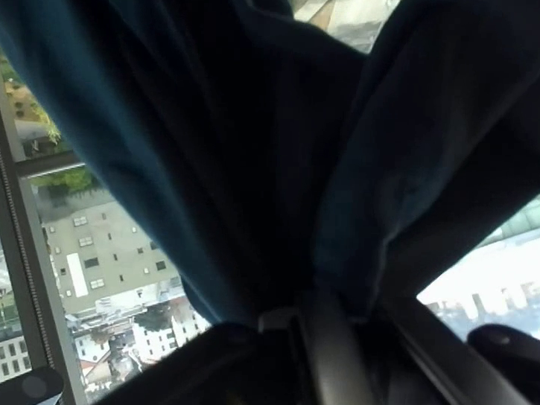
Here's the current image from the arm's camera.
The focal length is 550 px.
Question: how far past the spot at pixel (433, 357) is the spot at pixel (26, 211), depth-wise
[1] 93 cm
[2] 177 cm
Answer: 1

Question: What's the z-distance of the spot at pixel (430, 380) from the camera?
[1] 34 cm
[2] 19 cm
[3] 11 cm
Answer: 3

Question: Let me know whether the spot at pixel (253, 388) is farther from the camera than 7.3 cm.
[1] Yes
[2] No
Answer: 1

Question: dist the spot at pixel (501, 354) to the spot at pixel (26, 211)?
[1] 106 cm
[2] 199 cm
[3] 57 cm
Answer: 1

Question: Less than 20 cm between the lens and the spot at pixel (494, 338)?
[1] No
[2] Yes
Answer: 2

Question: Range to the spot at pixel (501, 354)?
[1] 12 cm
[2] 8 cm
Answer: 1

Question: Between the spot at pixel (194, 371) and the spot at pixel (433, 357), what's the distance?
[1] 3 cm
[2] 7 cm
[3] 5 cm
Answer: 3

